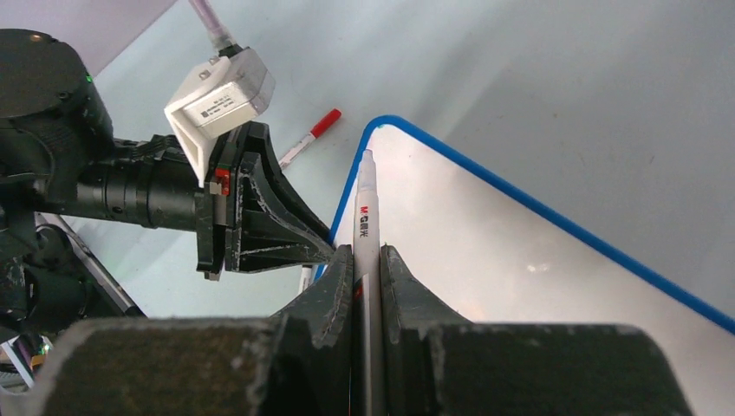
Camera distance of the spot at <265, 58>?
about 48.9 cm

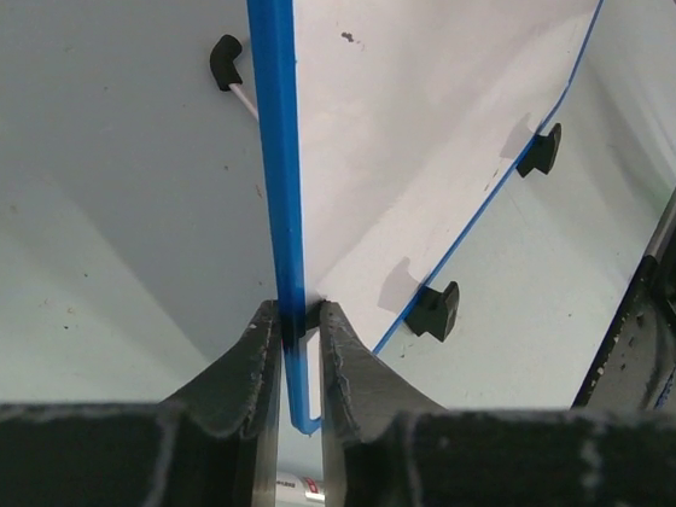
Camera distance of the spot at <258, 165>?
about 24.4 cm

